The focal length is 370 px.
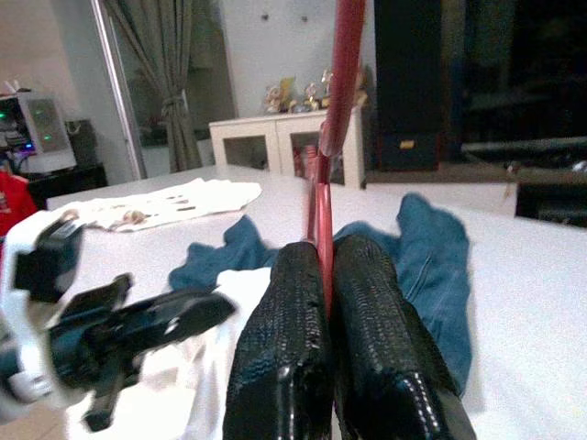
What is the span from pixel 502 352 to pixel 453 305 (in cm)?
6.3

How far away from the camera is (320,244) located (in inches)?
3.26

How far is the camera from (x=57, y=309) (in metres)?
0.229

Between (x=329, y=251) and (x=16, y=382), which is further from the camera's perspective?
(x=16, y=382)

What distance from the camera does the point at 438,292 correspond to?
42.1cm

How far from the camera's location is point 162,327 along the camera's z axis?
0.237m

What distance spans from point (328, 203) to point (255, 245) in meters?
0.460

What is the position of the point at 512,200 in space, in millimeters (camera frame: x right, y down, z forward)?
(779, -61, 1304)

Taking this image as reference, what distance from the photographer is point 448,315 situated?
0.373m

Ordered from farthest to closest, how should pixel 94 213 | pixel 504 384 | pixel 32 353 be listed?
pixel 94 213 > pixel 504 384 > pixel 32 353

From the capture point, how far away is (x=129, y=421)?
0.914ft

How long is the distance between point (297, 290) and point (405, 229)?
1.579ft

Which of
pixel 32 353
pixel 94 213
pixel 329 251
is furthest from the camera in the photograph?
pixel 94 213

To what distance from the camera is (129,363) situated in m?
0.238

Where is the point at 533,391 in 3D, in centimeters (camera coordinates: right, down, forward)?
(19.4, 14.1, 29.6)

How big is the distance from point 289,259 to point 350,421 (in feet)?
0.107

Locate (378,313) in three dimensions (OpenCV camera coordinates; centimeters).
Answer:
(1.5, 1.7, 6.3)

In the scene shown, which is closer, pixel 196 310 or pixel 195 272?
pixel 196 310

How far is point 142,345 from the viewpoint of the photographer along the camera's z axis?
0.238 metres

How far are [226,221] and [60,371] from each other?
604 mm

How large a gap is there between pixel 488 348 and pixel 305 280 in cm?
34.8

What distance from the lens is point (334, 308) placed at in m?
0.075

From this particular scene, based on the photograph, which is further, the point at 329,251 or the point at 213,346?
the point at 213,346
